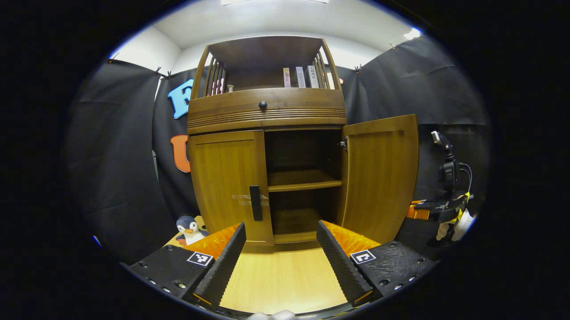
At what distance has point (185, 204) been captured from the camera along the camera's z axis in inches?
32.36

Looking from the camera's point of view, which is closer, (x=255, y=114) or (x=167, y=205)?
(x=255, y=114)

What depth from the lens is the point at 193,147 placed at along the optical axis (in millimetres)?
402

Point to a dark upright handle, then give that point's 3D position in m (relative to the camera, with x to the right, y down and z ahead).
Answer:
(255, 203), at (-0.087, 0.146, 0.425)

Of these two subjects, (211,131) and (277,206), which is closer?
(211,131)

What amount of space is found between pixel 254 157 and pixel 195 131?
223mm

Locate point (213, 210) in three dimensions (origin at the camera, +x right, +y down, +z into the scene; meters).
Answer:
(-0.259, 0.200, 0.450)

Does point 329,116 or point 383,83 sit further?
point 383,83

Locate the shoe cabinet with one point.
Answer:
(267, 146)

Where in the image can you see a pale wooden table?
(280, 275)

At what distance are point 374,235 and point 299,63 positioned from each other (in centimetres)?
96.3

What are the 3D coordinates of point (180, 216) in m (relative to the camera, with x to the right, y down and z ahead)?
(-0.805, 0.475, 0.819)

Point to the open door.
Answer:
[381,178]

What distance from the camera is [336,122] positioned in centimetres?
41.8

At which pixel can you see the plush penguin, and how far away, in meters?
(190, 229), 0.429 meters

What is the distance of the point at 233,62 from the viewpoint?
57.5 centimetres

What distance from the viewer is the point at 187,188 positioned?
32.02 inches

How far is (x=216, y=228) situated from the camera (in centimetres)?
46.7

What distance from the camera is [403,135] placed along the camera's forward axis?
20.3cm

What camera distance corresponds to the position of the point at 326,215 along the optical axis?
0.642 meters

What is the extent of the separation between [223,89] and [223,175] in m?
0.606

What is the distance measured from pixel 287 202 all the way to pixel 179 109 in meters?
1.025

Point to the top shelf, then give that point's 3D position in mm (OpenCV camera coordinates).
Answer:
(261, 78), at (-135, -590, 729)
